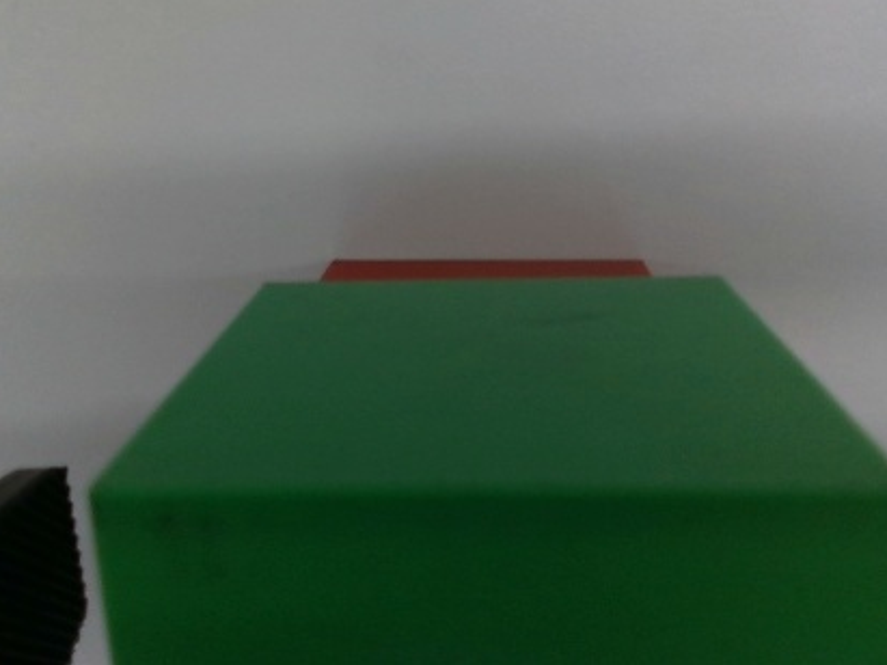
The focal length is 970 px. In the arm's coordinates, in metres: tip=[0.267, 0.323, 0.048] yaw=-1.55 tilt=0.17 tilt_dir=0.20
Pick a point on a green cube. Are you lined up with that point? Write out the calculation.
Green cube: pixel (462, 473)
Spot straight below the gripper: (454, 420)
Error right in the picture ~ -0.001 m
Error up in the picture ~ 0.024 m (measured in the arm's xy plane; from this camera angle, the point appears below the landing spot)
Picture right, in the arm's axes = (cos(yaw), sin(yaw)) = (cos(-1.55), sin(-1.55)) = (0.021, -1.000)
Picture up, in the arm's axes = (-sin(yaw), cos(yaw)) = (1.000, 0.021)
Move = error right * picture right + error up * picture up = -0.001 * (0.021, -1.000) + 0.024 * (1.000, 0.021) = (0.024, 0.002) m
New position = tip + move = (0.267, 0.323) + (0.024, 0.002) = (0.291, 0.325) m
Length of the move = sqrt(0.024**2 + 0.002**2) = 0.024 m
Lined up (within 0.02 m)? 0.024 >= 0.02, so no
